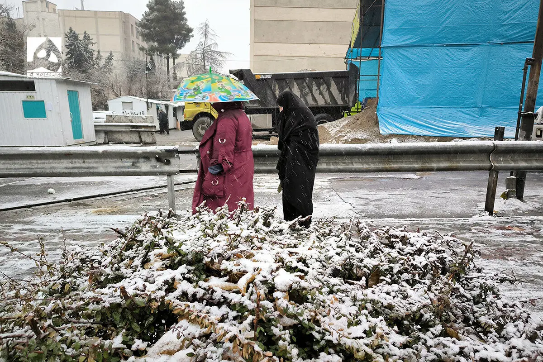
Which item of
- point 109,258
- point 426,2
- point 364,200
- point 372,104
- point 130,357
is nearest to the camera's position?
point 130,357

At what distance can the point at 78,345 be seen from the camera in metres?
1.25

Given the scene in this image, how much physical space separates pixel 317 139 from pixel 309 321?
311 cm

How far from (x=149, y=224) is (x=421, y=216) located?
14.2 ft

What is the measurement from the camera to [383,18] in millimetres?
13062

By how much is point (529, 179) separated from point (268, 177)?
5771mm

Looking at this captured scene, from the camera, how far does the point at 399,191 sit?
6.92 m

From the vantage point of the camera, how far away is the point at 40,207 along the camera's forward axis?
5805 mm

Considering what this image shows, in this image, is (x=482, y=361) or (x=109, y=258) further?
(x=109, y=258)

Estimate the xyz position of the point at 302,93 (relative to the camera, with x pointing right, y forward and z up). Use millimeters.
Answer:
(1525, 17641, 4246)

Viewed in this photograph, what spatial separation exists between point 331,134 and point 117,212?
9452mm

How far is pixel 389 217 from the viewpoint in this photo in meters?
5.14

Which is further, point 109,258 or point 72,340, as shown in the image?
point 109,258

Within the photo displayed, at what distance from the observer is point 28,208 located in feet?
18.7

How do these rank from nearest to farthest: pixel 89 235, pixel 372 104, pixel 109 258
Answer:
pixel 109 258
pixel 89 235
pixel 372 104

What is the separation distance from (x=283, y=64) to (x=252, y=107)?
36.4 m

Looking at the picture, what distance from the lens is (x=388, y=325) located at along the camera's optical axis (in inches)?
59.4

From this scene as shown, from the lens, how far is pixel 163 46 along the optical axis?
55.8m

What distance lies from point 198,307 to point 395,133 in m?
11.5

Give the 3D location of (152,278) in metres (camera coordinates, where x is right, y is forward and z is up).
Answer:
(-0.48, 1.47, -0.39)

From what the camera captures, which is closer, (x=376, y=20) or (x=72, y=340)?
(x=72, y=340)

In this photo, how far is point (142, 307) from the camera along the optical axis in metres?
1.39

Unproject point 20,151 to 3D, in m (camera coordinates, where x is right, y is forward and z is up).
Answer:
(-3.38, 4.89, 0.39)
